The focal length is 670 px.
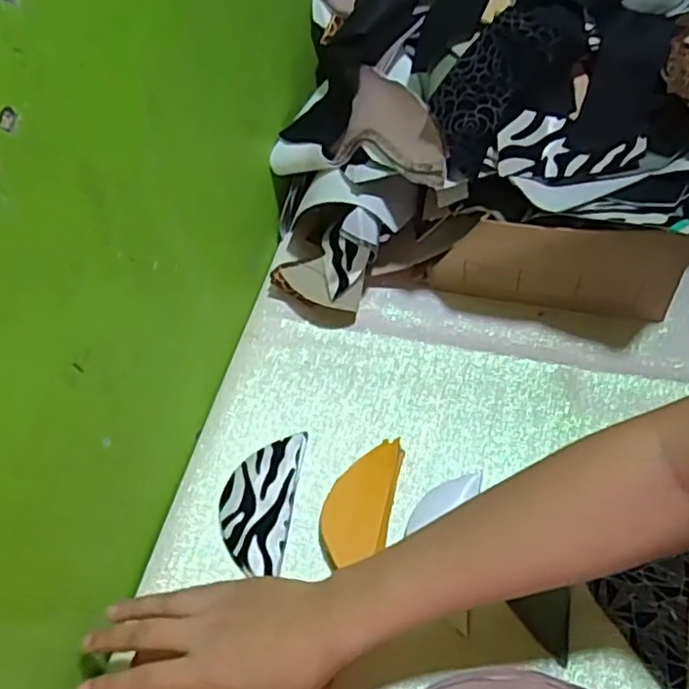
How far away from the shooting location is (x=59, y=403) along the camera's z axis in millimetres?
365

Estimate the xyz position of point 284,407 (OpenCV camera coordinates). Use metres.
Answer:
(-0.047, 0.050, 0.537)

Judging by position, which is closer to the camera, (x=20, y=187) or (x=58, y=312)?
(x=20, y=187)

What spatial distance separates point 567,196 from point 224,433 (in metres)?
0.315

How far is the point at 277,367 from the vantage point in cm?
55.7

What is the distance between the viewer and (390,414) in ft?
1.716

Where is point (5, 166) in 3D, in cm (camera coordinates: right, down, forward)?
(-14.8, -7.8, 29.8)

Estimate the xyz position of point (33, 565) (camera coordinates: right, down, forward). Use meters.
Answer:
(-0.170, 0.121, 0.372)

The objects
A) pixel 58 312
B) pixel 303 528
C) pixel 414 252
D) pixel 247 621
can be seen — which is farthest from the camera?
pixel 414 252

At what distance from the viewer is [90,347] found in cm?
38.0

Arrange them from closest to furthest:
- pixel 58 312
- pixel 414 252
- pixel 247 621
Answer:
pixel 58 312 → pixel 247 621 → pixel 414 252

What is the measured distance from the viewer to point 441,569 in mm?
357

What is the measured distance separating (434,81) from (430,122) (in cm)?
2.8

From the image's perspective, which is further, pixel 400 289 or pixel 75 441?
pixel 400 289

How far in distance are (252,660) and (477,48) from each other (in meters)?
0.414

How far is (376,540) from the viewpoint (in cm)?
46.2

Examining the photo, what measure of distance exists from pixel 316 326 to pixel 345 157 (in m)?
0.142

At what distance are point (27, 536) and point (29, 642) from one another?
7.1cm

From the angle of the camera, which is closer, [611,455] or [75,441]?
[611,455]

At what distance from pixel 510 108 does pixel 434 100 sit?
0.177 ft

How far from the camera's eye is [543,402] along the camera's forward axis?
514 millimetres

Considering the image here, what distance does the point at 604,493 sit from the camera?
32.9cm

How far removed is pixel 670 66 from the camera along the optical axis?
47.0 cm
